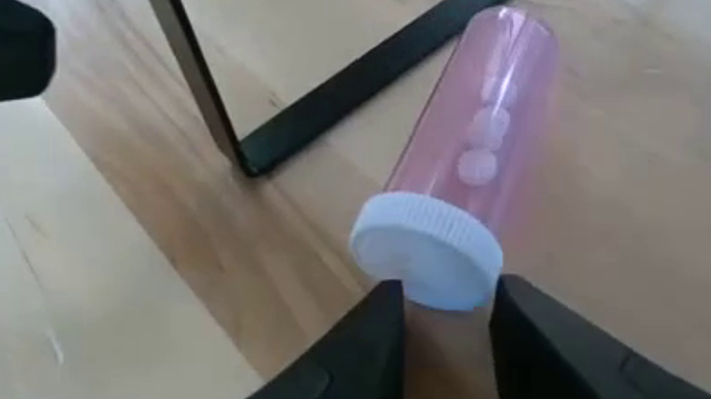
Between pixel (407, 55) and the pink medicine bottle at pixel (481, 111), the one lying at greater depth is pixel (407, 55).
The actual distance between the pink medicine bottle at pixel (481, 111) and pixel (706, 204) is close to 49 millimeters.
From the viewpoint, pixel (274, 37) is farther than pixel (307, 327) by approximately 41 millimeters.
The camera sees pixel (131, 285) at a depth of 118 millimeters.
